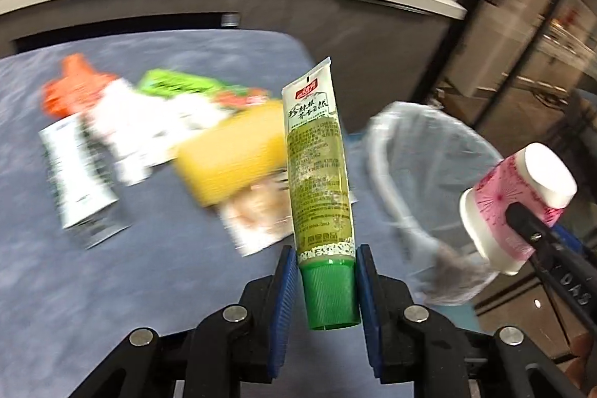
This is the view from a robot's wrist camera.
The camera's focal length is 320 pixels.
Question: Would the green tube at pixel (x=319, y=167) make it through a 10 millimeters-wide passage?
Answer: no

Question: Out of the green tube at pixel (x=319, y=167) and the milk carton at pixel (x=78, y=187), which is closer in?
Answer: the green tube

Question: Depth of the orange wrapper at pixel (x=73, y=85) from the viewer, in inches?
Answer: 10 inches

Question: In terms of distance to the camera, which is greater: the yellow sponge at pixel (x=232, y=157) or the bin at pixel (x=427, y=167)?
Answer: the bin

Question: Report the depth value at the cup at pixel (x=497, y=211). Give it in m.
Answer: 0.21 meters

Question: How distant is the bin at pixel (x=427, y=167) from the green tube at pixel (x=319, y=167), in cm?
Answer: 41 centimeters

